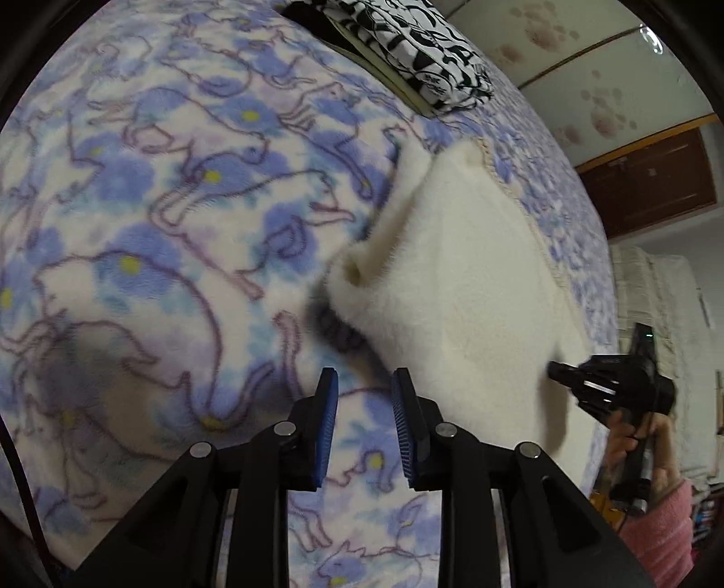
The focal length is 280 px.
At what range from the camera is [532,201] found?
1.266 feet

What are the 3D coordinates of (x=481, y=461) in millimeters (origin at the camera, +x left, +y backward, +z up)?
(-32, -60, -40)

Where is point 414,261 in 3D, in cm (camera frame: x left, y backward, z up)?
(-3.4, -17.5, 2.9)

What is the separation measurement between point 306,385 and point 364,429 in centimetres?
4.6

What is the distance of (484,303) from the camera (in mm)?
223

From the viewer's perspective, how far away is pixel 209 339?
121 millimetres

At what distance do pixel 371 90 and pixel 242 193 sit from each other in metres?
0.213

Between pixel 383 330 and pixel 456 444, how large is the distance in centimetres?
9.4

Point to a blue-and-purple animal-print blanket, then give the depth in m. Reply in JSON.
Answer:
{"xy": [149, 217], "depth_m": 0.111}

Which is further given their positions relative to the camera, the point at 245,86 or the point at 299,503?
the point at 245,86

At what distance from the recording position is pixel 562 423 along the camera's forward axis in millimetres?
309

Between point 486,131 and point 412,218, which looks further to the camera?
point 486,131

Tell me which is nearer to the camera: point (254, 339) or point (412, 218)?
point (254, 339)

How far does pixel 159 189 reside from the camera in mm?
116

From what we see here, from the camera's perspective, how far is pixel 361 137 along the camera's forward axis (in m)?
0.210

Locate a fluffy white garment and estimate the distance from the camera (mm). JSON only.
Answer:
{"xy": [471, 280], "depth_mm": 218}

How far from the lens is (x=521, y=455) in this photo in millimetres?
61

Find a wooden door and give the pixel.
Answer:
(652, 181)

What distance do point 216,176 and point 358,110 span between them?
161 millimetres

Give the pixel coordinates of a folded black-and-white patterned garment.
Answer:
[407,49]

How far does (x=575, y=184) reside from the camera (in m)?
0.873
